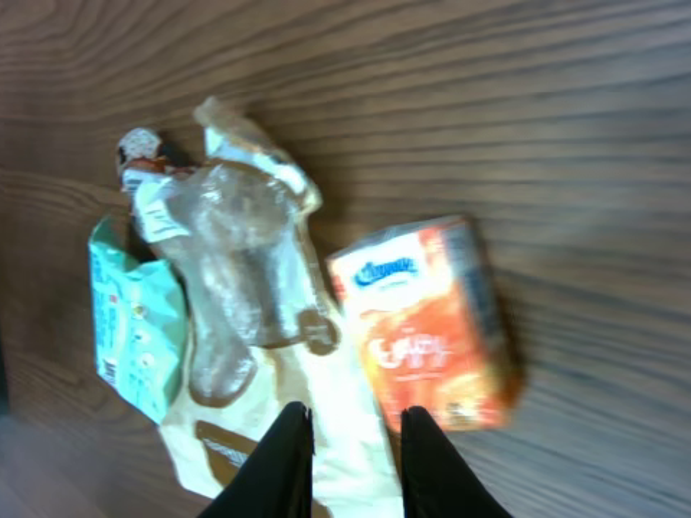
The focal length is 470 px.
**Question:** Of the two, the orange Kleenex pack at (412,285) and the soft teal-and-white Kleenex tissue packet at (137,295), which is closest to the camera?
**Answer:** The orange Kleenex pack is nearer the lens.

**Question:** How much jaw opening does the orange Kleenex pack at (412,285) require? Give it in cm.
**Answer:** I'd say 5.5 centimeters.

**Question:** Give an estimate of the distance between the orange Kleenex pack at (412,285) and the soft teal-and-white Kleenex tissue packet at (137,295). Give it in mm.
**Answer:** Roughly 160 millimeters.

